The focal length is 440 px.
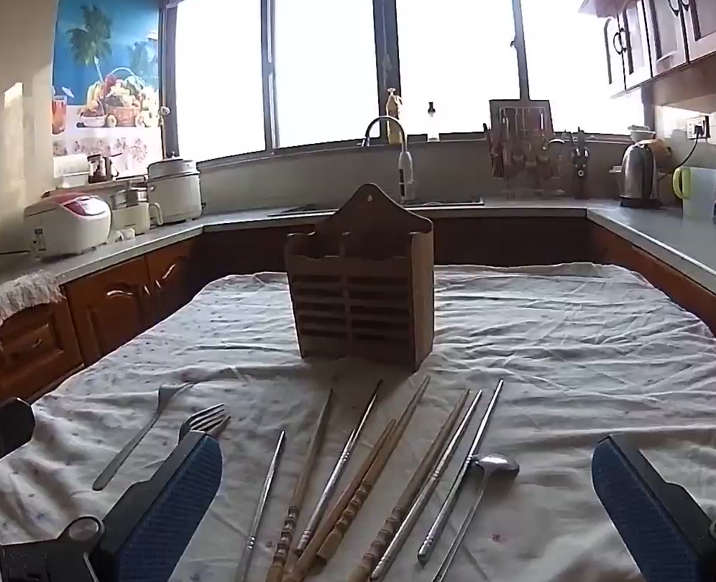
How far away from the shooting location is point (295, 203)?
7.141 ft

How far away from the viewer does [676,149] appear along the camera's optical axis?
1.479 m

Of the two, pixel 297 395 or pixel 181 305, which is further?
pixel 181 305

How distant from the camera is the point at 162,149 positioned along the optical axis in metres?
2.373

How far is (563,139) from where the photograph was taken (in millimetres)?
1598

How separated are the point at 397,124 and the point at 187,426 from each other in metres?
1.702

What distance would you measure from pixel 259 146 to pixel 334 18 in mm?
813

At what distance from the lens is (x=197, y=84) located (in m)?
2.319

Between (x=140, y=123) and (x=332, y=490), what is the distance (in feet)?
8.175

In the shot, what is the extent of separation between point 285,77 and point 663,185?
6.307 feet

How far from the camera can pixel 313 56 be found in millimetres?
2131

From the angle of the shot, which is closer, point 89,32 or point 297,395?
point 297,395

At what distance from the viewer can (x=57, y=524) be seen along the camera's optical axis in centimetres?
23.1

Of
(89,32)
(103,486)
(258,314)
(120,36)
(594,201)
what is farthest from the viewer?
(120,36)

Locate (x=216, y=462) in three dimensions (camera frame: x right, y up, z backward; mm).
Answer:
(-38, -44, -106)

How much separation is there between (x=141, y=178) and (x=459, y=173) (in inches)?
61.17

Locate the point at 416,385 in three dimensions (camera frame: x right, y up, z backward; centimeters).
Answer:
(5.5, -8.9, -41.1)

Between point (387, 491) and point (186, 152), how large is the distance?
2.607 metres

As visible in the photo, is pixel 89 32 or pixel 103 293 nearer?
pixel 103 293

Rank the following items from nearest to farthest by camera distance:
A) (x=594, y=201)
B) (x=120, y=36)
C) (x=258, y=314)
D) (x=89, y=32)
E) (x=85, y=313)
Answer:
(x=258, y=314) < (x=85, y=313) < (x=594, y=201) < (x=89, y=32) < (x=120, y=36)

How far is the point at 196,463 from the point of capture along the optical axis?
0.096 m

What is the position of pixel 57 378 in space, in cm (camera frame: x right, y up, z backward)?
(-83.3, -22.5, -99.3)

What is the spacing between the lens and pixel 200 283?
167.9cm
